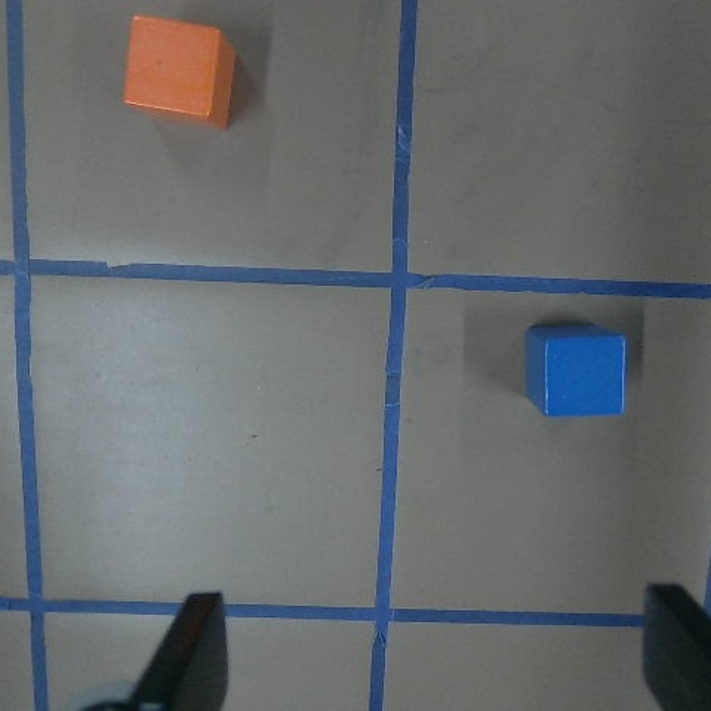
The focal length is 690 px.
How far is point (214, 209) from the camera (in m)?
0.440
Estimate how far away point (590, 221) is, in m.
0.446
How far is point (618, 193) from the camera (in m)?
0.443
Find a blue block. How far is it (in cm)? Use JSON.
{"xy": [575, 362], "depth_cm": 41.1}
